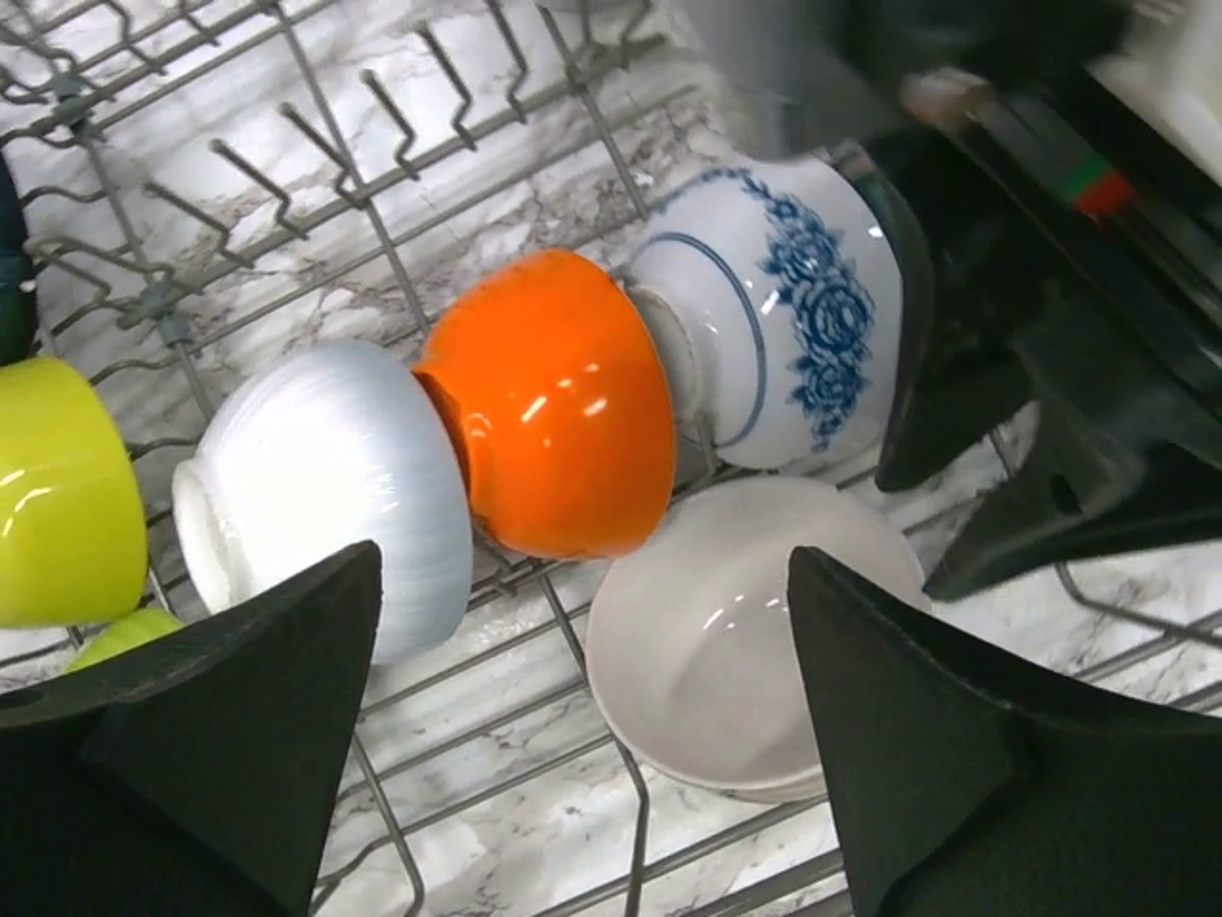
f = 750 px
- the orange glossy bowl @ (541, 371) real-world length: 10.7cm
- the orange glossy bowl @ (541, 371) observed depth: 23.4cm
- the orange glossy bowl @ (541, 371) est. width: 7.0cm
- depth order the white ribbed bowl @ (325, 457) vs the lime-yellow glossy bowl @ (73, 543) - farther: The lime-yellow glossy bowl
